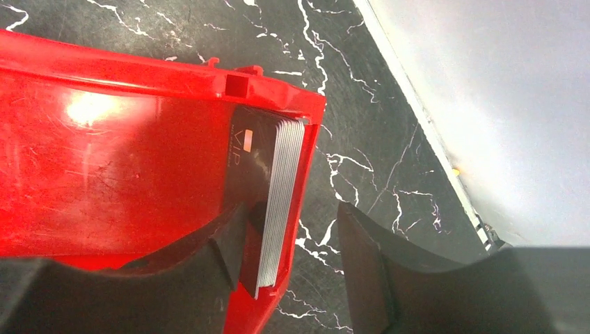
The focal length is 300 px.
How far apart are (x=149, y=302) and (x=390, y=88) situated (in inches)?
7.83

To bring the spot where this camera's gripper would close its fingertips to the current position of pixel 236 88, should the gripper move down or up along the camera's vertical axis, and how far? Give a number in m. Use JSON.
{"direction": "up", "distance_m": 0.047}

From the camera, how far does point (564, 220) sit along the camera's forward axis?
0.766ft

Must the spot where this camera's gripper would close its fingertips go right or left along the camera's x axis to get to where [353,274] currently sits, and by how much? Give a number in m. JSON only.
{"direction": "right", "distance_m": 0.028}

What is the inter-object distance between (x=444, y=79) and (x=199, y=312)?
8.93 inches

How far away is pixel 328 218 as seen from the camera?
22.3 cm

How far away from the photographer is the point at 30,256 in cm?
15.5

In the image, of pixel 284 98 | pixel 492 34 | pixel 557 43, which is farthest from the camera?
pixel 492 34

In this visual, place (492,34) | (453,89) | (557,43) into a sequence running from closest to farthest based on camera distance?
(557,43)
(492,34)
(453,89)

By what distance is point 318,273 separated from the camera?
0.235 meters

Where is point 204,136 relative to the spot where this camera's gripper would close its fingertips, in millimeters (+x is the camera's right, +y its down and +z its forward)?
(-42, -36, 16)

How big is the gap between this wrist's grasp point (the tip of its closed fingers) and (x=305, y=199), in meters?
0.063

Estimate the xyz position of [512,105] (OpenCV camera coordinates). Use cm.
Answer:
(13.8, -4.1, 18.9)

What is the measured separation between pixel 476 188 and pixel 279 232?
25.9cm

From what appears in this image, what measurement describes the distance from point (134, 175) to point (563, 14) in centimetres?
21.8

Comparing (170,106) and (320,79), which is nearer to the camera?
(170,106)

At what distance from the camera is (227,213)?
12.5 centimetres

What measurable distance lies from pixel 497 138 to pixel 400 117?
0.077 meters

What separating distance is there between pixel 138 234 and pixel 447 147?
277mm

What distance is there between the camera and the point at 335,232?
229mm

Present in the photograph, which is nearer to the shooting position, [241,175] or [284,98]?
[284,98]

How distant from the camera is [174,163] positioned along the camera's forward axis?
0.548 feet

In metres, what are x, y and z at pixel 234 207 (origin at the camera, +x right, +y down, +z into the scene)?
(-0.027, 0.017, 0.133)

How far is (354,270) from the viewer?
0.343 feet

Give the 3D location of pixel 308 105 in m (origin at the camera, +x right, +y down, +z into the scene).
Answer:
(0.006, -0.028, 0.129)

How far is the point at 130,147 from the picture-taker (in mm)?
157

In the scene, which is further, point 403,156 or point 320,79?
point 403,156
